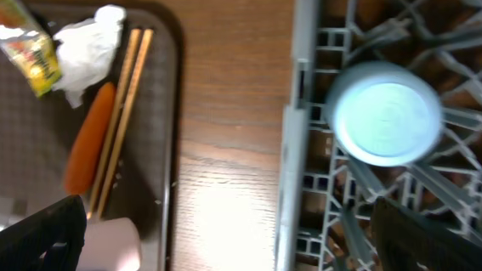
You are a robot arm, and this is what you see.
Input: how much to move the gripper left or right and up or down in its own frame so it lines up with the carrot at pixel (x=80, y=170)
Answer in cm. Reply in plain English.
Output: To center the carrot at pixel (x=80, y=170) on the tool axis, the gripper moves 17.3cm to the left and 11.1cm down.
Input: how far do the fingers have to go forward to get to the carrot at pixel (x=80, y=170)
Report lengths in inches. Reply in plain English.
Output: Along where the gripper points, the separation between its tips and the carrot at pixel (x=80, y=170) is 7.3in.
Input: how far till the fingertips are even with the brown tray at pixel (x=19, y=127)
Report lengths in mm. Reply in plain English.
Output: The brown tray at pixel (x=19, y=127) lies ahead of the gripper tips, along the gripper axis, by 240mm.
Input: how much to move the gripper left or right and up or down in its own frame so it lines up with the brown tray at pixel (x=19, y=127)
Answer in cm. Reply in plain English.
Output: To line the gripper up with the brown tray at pixel (x=19, y=127) in its own frame, it should move 27.4cm to the left and 8.5cm down.
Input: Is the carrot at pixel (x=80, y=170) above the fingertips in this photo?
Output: Yes.
